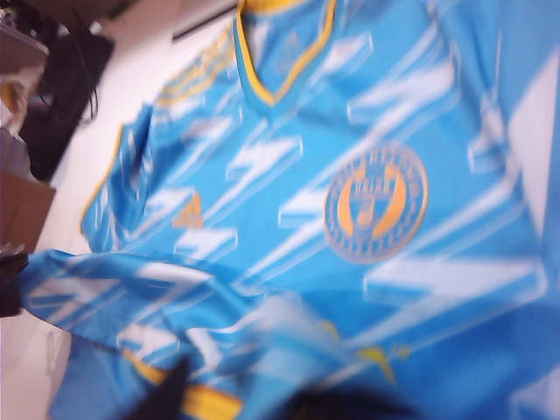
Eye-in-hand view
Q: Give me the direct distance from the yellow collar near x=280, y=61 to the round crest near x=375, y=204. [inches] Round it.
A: 7 in
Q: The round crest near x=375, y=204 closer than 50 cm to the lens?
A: Yes
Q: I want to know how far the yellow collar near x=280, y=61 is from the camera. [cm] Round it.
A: 36 cm
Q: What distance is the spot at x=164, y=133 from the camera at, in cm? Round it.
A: 46 cm
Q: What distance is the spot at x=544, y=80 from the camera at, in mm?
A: 200 mm
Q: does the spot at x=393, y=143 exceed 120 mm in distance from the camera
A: Yes
